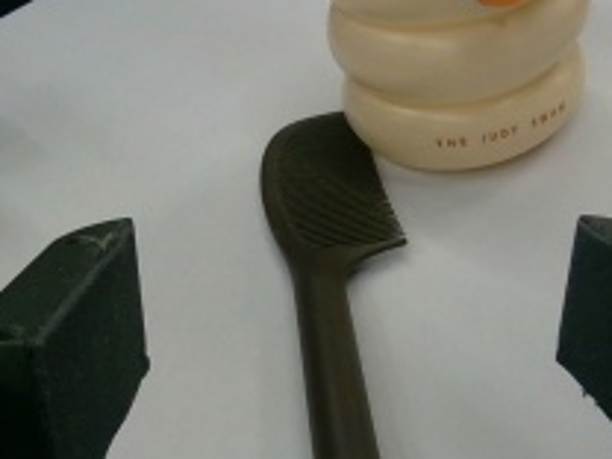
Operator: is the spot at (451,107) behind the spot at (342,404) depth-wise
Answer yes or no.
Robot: yes
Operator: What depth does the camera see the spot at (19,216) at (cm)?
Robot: 32.4
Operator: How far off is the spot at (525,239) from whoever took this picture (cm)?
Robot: 23.4
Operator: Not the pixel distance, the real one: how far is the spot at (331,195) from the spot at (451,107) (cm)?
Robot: 5.9
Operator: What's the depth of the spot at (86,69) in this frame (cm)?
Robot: 43.0
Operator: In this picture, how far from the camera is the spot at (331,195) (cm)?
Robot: 26.6
